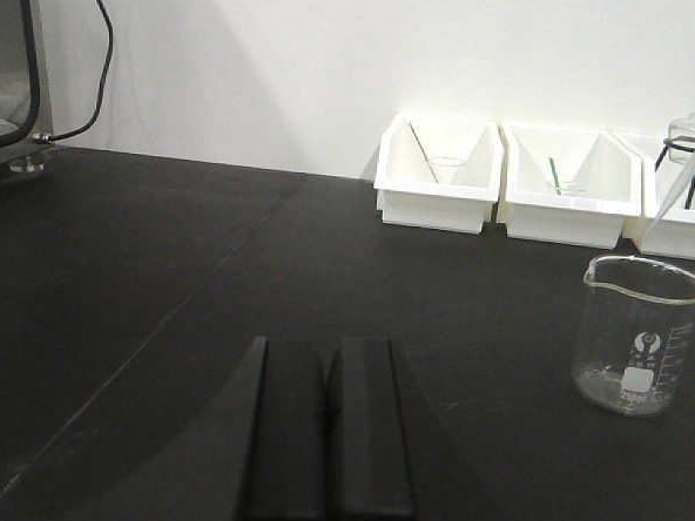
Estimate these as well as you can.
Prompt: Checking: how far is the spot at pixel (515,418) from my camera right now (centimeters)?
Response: 41.7 cm.

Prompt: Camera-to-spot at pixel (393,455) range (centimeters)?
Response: 8.3 cm.

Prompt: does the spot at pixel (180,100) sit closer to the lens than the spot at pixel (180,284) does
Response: No.

